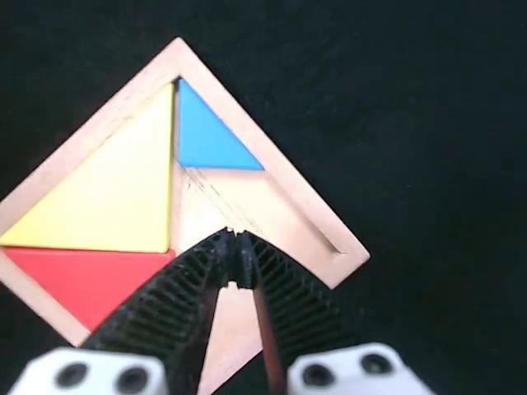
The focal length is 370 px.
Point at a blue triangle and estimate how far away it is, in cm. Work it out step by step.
Location: (206, 136)
Edges: (178, 163), (223, 122)
Apparent size = √((223 - 178)² + (163 - 122)²) = 61 px
Actual size ≈ 2.5 cm
Distance from the camera = focal length · actual size / apparent size = 370 · 2.5 / 61 = 15.2 cm
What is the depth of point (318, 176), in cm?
16.4
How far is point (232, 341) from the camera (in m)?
0.170
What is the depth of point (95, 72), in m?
0.149
